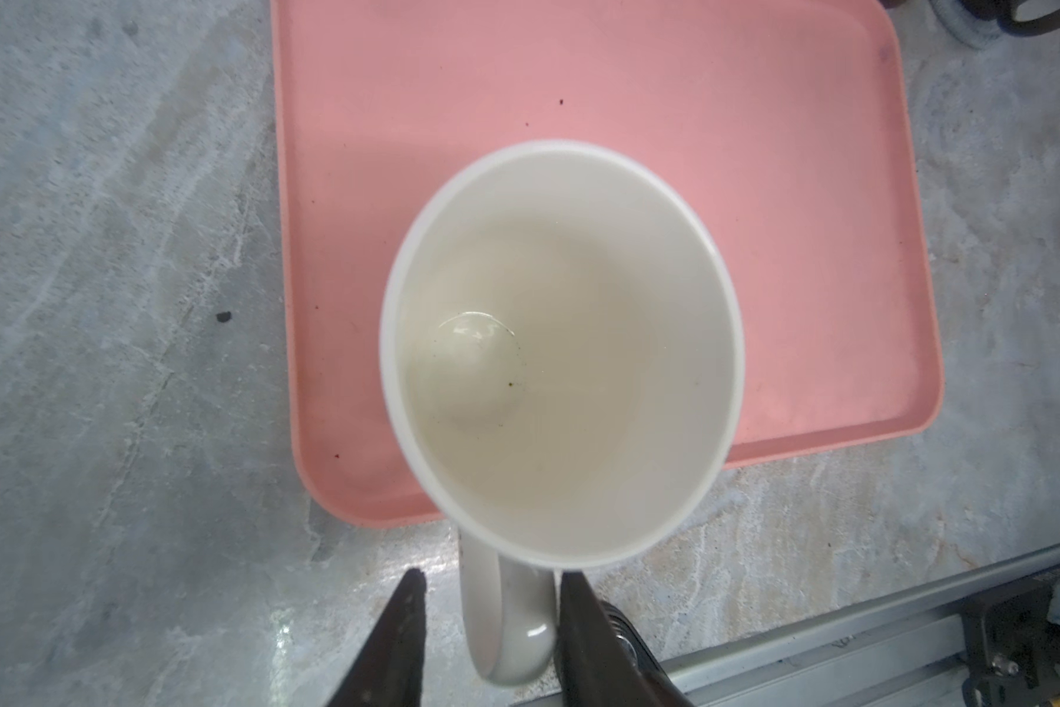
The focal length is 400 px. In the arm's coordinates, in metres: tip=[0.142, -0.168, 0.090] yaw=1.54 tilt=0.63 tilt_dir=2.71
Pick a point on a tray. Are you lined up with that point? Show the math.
Tray: at (748, 94)
Going straight down, the gripper lands at: (482, 592)
Gap right in the picture ≈ 0.186 m
Gap up in the picture ≈ 0.216 m
Picture right, in the arm's axes = (cos(yaw), sin(yaw)) = (cos(1.54), sin(1.54)) = (0.031, 1.000)
Picture up, in the arm's axes = (-sin(yaw), cos(yaw)) = (-1.000, 0.031)
Move = gap right × picture right + gap up × picture up = 0.186 × (0.031, 1.000) + 0.216 × (-1.000, 0.031) = (-0.210, 0.193) m
Target = tip + move = (0.142, -0.168) + (-0.210, 0.193) = (-0.068, 0.025) m
Length of the move = √((-0.210)² + 0.193²) = 0.285 m
Lined up (within 0.02 m)? 0.285 ≥ 0.02, so no
